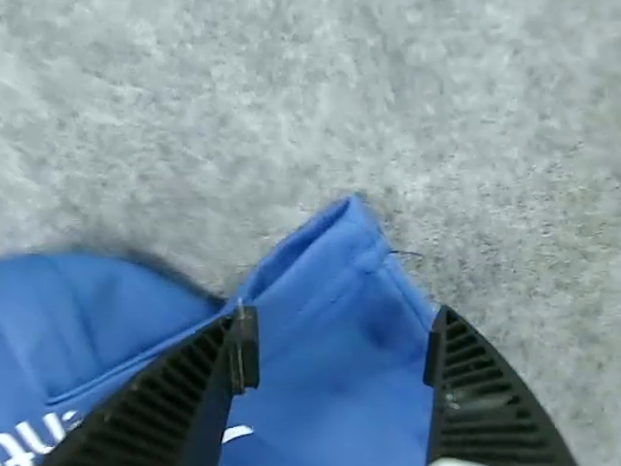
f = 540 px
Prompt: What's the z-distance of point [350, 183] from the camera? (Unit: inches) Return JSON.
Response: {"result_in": 6}

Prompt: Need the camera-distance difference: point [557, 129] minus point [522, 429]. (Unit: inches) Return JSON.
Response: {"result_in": 2}

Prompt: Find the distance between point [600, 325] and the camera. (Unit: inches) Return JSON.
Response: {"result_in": 7}

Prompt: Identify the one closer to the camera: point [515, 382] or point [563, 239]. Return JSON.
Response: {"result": "point [515, 382]"}

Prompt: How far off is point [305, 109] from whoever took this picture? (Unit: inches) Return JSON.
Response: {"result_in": 5}

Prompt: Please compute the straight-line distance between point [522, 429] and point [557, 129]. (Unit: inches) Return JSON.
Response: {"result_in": 3}

